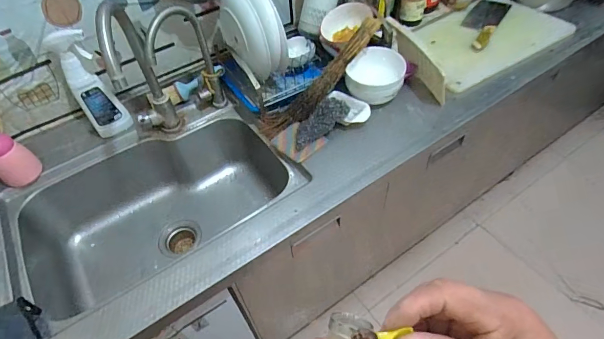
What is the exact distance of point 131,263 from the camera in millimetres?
933

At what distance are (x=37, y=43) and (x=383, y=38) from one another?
0.842 meters

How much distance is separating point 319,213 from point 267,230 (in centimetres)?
10.6

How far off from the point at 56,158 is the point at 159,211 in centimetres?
28.2

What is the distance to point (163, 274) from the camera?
0.678 metres

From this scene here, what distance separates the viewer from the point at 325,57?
103.2 cm

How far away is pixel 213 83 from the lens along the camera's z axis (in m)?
0.928

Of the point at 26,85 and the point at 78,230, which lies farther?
the point at 78,230

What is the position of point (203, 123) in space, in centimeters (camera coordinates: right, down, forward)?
(-25.8, -12.1, 96.3)

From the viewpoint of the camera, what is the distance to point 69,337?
0.615 meters

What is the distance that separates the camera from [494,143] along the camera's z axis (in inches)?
48.57

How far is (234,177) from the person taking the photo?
106.8 centimetres

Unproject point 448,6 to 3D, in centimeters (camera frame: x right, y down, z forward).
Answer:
(45.2, -50.5, 116.6)

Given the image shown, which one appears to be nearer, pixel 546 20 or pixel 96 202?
pixel 96 202

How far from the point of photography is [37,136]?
0.879 m

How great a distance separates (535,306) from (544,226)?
1.266 ft

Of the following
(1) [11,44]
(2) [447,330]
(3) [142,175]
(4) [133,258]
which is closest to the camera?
(2) [447,330]

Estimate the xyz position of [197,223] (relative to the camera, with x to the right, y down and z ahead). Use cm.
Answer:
(-28.2, 14.5, 99.2)

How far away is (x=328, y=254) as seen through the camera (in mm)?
975

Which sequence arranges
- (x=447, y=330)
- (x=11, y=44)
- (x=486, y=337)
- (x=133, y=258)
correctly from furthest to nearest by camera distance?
(x=133, y=258) > (x=11, y=44) > (x=447, y=330) > (x=486, y=337)

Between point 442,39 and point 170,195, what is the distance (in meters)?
0.892

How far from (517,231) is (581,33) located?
0.863 metres
